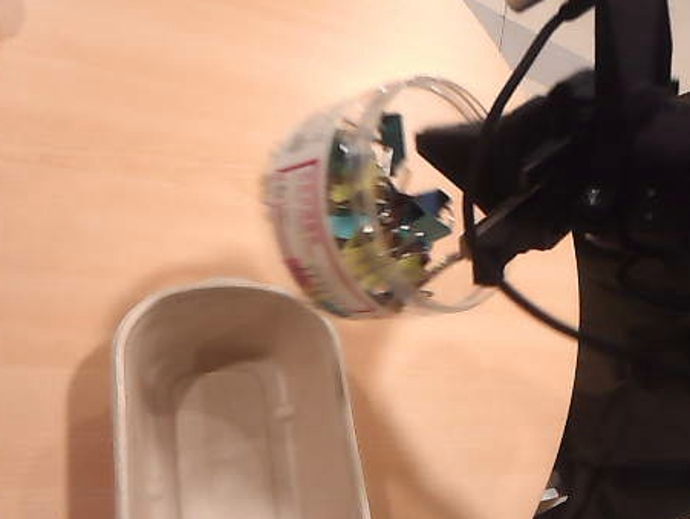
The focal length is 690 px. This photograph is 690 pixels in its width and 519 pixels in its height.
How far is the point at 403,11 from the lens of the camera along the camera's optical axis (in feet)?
2.030

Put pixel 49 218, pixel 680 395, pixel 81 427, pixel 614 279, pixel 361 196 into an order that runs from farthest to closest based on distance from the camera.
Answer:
pixel 614 279, pixel 680 395, pixel 49 218, pixel 81 427, pixel 361 196

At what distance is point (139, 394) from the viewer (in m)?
0.365

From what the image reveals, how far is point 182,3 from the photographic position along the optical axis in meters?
0.529

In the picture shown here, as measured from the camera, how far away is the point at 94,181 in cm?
43.5

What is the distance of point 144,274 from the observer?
0.416 meters

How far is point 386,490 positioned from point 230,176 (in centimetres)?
22.5

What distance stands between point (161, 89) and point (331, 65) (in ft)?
0.449

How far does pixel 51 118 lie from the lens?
0.446m

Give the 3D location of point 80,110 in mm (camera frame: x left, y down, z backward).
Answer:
(163, -92, -455)

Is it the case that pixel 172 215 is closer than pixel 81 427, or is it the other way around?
pixel 81 427

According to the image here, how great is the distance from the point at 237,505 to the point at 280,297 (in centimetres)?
11.1

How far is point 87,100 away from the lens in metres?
0.462

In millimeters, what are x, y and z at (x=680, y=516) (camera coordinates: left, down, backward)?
(-390, 300, -771)

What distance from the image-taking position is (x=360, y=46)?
57.6 centimetres

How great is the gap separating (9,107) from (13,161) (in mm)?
38

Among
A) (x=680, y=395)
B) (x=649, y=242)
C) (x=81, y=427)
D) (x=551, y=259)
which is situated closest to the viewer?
(x=649, y=242)

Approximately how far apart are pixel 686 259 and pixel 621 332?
1.888ft

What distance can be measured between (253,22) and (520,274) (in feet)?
0.916

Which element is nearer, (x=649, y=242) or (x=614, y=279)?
(x=649, y=242)

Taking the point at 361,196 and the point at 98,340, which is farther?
the point at 98,340

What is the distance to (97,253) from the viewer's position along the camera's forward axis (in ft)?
1.354

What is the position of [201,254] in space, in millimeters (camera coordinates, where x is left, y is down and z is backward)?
(87, -2, -434)
